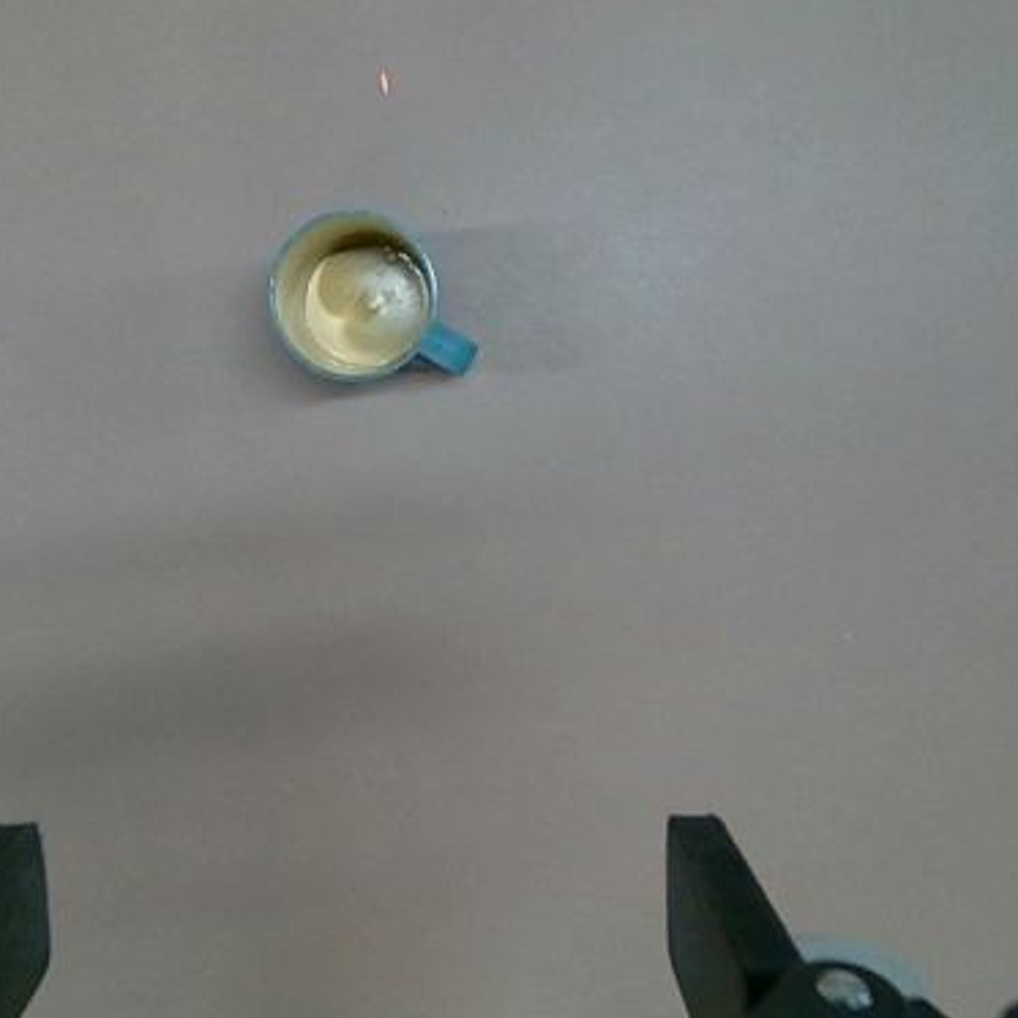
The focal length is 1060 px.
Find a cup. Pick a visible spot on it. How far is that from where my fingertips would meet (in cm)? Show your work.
Where the fingertips would meet: pixel (357, 839), depth ≈ 16.4 cm
Cup: pixel (350, 279), depth ≈ 60.3 cm
Forward = object depth - fingertip depth = 60.3 - 16.4 = 43.9 cm
Right of the fingertips ≈ -3.3 cm
Down from the fingertips ≈ -16.0 cm
Distance = √(forward² + right² + down²) = √(43.9² + (-3.3)² + (-16.0)²) = 46.8 cm
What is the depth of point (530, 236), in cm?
59.8
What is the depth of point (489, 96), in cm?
59.2
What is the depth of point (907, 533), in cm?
60.4
